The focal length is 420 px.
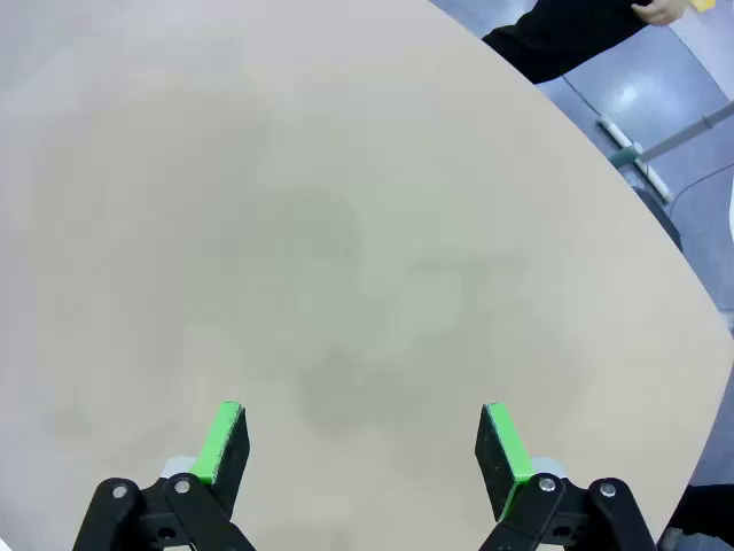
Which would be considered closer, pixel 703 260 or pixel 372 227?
pixel 372 227

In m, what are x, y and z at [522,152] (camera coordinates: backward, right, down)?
(-0.315, 0.127, -0.110)

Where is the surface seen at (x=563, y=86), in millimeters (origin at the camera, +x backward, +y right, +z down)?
(-1499, 834, -848)

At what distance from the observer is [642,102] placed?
163.5 centimetres

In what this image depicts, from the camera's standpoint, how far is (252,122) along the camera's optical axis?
0.883ft

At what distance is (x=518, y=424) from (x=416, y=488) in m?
0.09

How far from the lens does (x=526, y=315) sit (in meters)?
0.29

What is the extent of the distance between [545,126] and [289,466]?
13.30 inches

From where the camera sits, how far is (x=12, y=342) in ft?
0.69

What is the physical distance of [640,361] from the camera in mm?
313

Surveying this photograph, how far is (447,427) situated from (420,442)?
0.02 meters

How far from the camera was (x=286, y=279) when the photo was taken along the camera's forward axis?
258 mm

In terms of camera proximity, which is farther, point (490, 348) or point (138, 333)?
point (490, 348)

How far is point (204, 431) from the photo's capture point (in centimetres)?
23.3

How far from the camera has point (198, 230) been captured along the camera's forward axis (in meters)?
0.25

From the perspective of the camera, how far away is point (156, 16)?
0.27m

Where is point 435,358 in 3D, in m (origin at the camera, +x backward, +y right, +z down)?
(-0.271, 0.044, 0.049)

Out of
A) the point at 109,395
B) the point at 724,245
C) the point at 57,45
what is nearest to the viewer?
the point at 109,395

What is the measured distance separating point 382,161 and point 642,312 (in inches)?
10.57

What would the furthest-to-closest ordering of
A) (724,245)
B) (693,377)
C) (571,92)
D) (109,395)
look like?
(724,245) → (571,92) → (693,377) → (109,395)

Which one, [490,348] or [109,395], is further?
[490,348]

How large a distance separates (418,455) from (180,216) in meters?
0.22

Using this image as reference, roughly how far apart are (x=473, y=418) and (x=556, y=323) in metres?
0.10
